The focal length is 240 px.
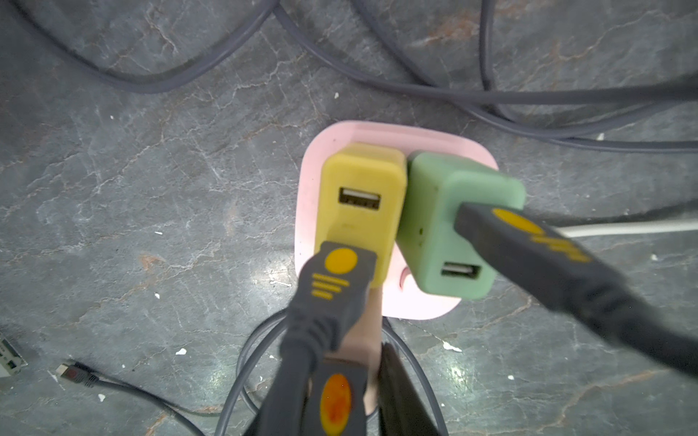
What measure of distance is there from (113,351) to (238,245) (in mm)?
166

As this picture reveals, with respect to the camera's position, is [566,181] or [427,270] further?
[566,181]

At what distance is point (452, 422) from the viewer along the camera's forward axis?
0.692 feet

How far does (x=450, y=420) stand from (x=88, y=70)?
0.343 m

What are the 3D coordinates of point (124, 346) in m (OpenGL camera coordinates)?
(-0.190, -0.105, -0.212)

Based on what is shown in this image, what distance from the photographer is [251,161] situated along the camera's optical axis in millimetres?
150

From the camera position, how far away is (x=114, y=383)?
0.755 ft

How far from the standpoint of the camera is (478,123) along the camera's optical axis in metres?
0.133

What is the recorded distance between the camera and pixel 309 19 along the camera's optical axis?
0.123 m

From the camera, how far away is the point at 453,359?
188mm

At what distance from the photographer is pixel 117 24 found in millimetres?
131

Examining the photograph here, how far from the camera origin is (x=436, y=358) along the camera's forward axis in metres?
0.189

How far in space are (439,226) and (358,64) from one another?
9.4 centimetres

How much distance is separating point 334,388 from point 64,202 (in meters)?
0.223

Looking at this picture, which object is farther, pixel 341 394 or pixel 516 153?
pixel 516 153

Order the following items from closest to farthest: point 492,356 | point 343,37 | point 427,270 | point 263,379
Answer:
point 427,270
point 343,37
point 492,356
point 263,379

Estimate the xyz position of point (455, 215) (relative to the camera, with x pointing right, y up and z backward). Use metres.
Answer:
(0.037, 0.001, -0.079)

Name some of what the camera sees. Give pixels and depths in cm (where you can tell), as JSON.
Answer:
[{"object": "yellow block", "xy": [359, 196], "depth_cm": 8.2}, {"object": "pink power strip", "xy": [389, 135]}, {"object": "beige charger block", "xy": [368, 339]}]
